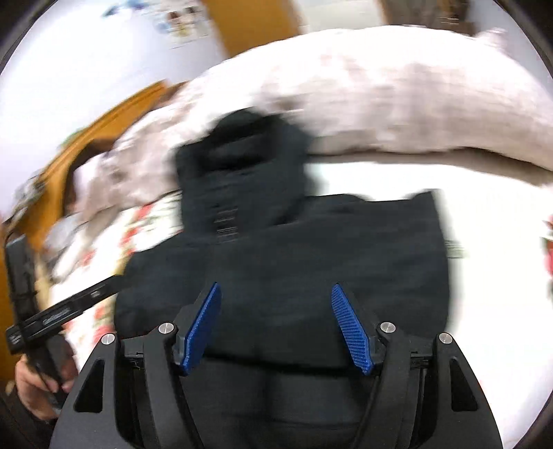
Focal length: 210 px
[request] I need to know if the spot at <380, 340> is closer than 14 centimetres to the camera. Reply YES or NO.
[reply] YES
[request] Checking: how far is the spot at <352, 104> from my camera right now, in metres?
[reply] 0.323 metres
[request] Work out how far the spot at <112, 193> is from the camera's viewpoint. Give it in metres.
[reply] 0.623 metres
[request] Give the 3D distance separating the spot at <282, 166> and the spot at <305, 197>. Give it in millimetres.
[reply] 55 millimetres
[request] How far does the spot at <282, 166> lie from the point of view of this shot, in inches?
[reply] 11.5 inches
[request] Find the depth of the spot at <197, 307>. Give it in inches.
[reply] 3.4 inches
